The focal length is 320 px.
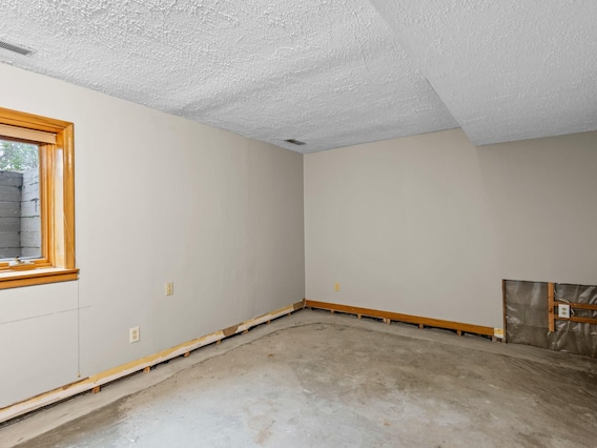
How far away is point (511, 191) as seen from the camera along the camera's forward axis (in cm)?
345

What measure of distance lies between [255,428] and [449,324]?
8.87ft

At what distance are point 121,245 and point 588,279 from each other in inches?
171

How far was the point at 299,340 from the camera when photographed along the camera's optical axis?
3.56 meters

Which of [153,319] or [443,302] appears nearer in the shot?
[153,319]

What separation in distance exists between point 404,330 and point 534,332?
1312 mm

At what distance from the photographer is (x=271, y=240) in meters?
4.30

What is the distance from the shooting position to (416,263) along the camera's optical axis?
3989mm

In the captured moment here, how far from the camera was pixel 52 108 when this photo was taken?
7.74 ft

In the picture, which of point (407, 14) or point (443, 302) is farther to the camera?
point (443, 302)

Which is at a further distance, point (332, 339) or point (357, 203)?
point (357, 203)

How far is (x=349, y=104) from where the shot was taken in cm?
288

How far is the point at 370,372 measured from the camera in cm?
276

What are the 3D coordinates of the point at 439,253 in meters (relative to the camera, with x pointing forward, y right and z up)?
(3.84, 1.69, -0.36)

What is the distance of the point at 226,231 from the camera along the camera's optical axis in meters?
3.67

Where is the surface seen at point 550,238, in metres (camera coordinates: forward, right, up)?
(3.28, 2.57, -0.15)

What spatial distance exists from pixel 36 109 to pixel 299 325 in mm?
3317

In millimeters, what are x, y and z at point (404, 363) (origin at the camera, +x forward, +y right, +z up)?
(2943, 967, -1274)

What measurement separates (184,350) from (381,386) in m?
1.87

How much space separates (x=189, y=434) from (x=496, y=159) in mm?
3786

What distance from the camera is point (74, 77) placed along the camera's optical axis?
7.72 ft

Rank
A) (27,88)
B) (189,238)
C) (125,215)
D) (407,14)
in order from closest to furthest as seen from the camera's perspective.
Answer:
1. (407,14)
2. (27,88)
3. (125,215)
4. (189,238)

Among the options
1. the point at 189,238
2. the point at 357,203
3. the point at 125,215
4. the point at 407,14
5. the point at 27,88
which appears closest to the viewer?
the point at 407,14
